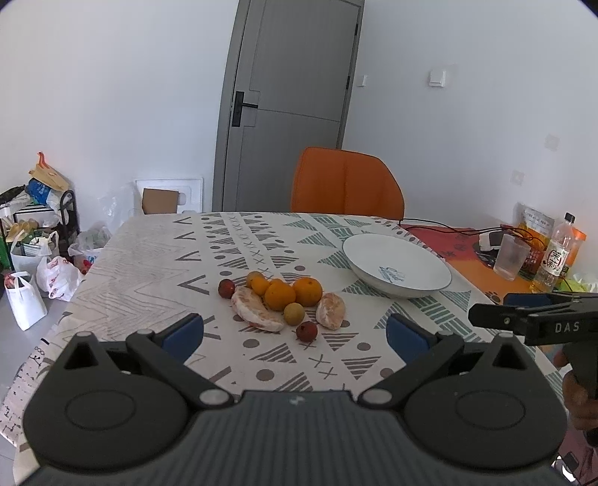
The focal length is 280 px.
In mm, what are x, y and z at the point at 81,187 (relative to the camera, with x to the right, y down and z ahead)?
(-1435, -418, 1410)

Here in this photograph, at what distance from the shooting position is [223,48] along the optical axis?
1.364 m

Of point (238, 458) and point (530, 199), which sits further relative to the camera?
point (530, 199)

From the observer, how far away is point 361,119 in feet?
5.517

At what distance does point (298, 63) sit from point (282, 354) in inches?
73.25

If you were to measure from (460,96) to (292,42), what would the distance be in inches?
45.63

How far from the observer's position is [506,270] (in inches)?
22.45

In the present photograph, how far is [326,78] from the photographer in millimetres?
1667

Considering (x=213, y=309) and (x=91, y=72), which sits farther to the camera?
(x=91, y=72)

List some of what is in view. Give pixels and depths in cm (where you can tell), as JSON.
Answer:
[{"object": "plastic cup", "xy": [511, 256], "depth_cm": 55.2}, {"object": "yellow-green fruit", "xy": [293, 313], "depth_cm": 33.3}, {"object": "white bowl", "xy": [397, 264], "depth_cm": 51.9}, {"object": "orange chair", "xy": [346, 185], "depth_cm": 103.5}, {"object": "bottle", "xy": [557, 254]}]

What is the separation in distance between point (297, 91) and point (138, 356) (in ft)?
6.320

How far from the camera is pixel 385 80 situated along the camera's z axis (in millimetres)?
1409

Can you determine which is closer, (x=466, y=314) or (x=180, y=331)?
(x=180, y=331)

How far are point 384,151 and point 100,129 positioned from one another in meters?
1.769

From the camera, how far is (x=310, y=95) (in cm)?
169.6

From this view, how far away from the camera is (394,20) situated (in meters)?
1.204

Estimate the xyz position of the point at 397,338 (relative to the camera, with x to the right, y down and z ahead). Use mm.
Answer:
(49, 42, 123)

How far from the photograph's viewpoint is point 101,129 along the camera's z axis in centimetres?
131.6
